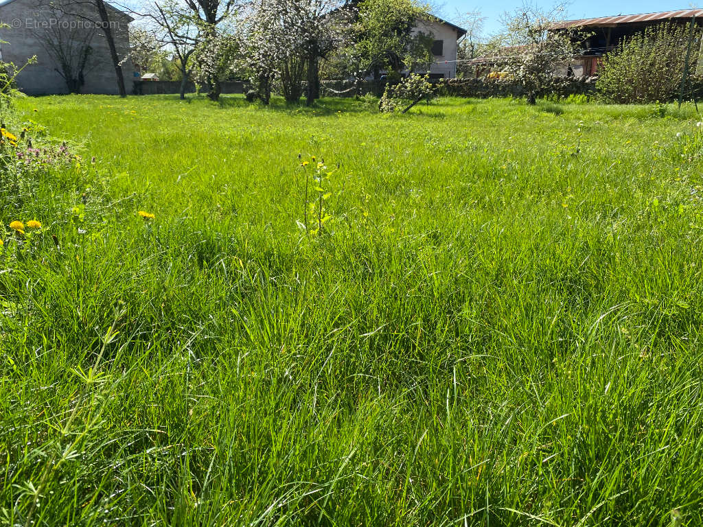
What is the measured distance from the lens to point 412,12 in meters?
23.1

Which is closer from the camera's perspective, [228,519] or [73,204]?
[228,519]

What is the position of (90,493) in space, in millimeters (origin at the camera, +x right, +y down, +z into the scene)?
(-597, 525, 1005)

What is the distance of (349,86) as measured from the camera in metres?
29.9

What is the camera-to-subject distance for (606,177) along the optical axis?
14.4ft

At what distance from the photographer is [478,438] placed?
1.13 meters

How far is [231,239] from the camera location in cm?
262

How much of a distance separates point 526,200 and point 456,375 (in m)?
2.54

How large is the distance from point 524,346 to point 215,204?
281 centimetres

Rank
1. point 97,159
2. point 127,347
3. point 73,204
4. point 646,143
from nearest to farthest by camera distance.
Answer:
1. point 127,347
2. point 73,204
3. point 97,159
4. point 646,143

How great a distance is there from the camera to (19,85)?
35.1m

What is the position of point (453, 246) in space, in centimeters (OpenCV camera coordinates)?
(58, -10, 248)

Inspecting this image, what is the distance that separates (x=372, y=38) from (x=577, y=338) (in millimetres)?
24456

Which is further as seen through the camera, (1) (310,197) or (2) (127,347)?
(1) (310,197)

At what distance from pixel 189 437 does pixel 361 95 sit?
1171 inches

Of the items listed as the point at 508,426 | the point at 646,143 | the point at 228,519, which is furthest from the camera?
the point at 646,143

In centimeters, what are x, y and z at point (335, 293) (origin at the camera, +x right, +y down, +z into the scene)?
(-7, 13, 192)

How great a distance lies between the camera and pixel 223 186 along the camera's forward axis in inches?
165

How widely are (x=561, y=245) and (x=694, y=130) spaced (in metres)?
8.26

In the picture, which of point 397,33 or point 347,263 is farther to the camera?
point 397,33

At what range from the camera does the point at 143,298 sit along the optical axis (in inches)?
73.2

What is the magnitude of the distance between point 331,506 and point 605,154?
20.2 feet

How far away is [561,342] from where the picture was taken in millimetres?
1653
